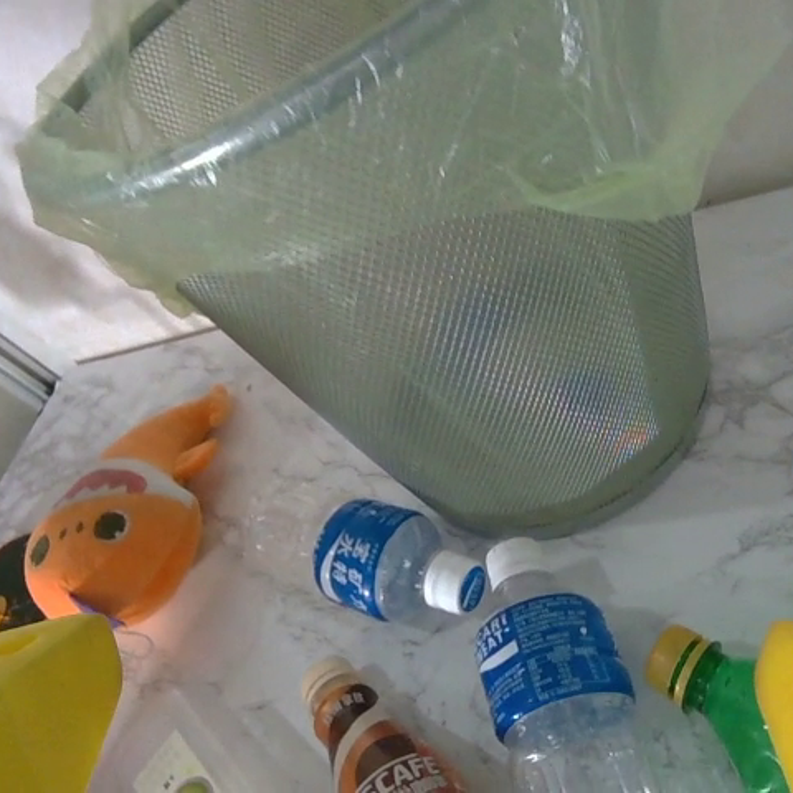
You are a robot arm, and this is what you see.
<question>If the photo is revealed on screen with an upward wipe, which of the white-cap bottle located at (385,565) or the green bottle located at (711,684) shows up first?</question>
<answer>The green bottle</answer>
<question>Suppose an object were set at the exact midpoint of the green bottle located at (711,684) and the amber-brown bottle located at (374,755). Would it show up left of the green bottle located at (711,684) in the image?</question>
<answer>Yes</answer>
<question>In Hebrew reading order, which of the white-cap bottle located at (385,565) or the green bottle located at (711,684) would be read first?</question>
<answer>The green bottle</answer>
